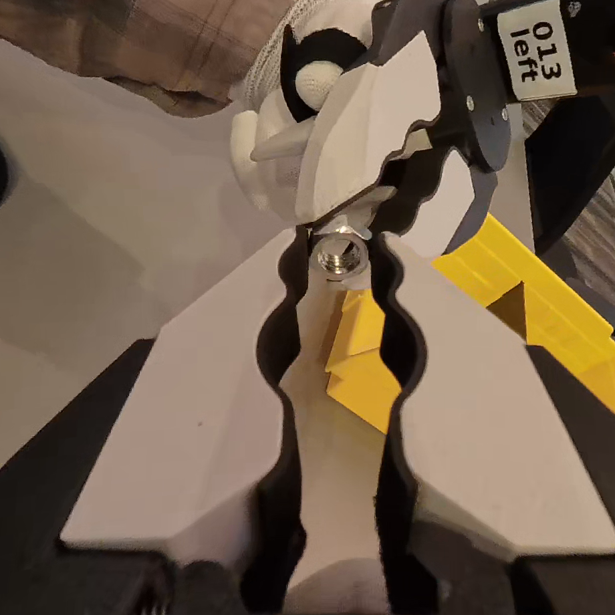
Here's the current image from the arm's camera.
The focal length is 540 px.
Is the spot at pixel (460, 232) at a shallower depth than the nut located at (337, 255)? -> Nope
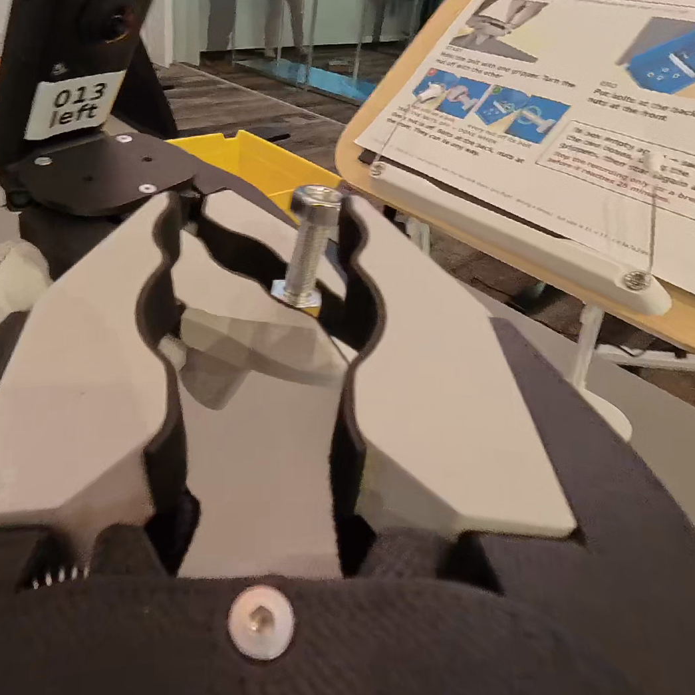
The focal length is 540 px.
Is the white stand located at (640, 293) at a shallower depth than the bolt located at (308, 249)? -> Nope
